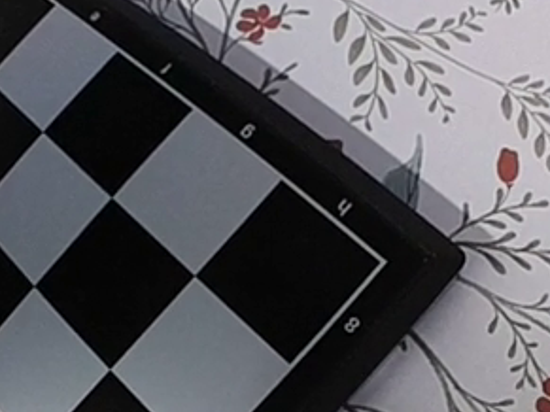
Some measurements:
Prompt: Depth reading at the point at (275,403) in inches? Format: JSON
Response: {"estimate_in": 6}

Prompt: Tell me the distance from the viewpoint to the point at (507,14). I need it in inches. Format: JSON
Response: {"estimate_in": 7}

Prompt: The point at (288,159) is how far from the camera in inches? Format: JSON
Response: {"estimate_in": 6}

